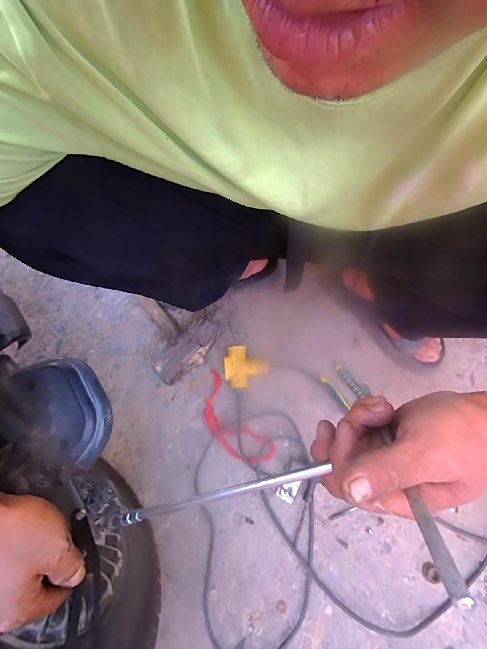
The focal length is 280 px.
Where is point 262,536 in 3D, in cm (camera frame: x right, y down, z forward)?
(3.2, 35.8, 47.3)

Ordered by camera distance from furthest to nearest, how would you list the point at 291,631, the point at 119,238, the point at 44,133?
1. the point at 291,631
2. the point at 119,238
3. the point at 44,133

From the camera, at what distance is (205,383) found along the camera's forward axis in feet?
1.88

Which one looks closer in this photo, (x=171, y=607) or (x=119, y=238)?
(x=119, y=238)

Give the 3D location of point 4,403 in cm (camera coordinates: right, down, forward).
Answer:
(-27.7, 9.1, 32.4)

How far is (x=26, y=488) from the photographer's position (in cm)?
27.0

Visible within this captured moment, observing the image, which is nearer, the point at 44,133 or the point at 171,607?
the point at 44,133

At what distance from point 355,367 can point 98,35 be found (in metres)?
0.58

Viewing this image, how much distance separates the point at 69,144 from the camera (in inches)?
8.04

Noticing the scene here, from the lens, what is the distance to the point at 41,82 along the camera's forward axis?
16.0cm

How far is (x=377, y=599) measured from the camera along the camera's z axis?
17.38 inches

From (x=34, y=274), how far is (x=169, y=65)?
71.2cm

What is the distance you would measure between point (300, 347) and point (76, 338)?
0.49 metres

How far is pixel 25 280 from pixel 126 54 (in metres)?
0.71

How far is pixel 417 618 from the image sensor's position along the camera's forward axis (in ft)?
1.41

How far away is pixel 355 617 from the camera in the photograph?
0.43 m

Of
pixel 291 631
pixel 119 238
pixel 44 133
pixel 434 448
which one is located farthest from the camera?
pixel 291 631

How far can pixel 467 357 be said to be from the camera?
0.58 m

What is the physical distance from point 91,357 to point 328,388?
1.640ft

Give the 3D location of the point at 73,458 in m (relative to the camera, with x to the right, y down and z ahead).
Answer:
(-0.192, 0.152, 0.317)

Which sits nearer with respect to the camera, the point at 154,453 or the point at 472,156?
the point at 472,156

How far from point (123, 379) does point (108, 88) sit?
1.683ft

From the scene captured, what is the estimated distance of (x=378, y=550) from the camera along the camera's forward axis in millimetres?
463
